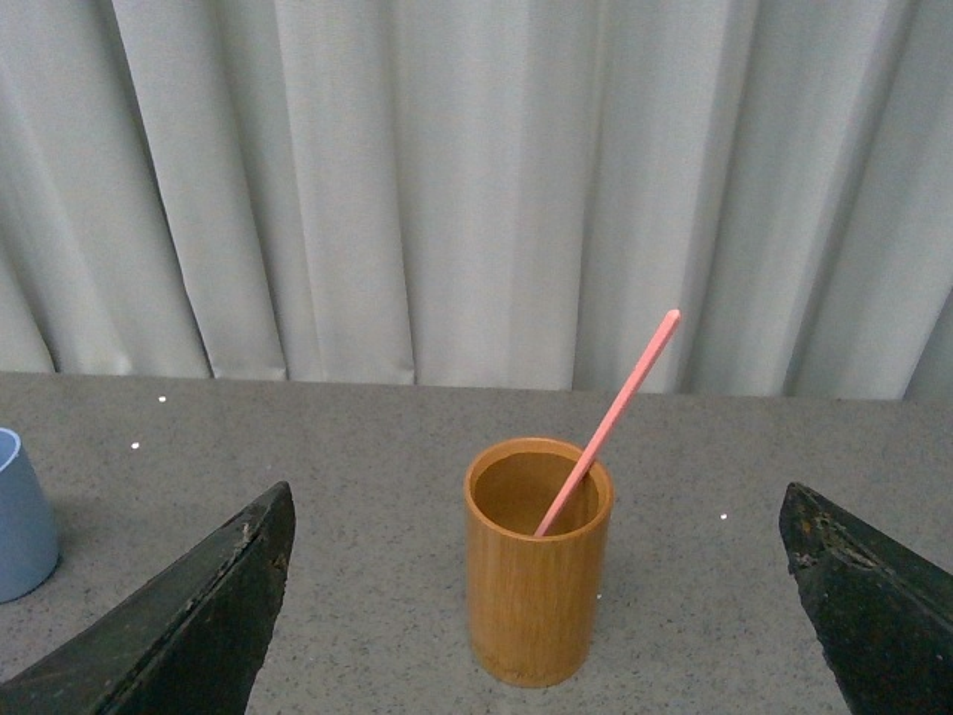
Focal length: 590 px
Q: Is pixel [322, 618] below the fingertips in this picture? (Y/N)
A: Y
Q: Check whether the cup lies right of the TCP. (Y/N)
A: N
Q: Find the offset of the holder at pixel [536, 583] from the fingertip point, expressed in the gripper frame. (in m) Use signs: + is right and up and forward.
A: (0.023, -0.182, 0.133)
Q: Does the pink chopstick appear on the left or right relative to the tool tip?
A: right
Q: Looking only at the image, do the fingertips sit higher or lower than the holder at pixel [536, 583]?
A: higher
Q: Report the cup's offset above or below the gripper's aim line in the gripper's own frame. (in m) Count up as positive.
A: -0.217
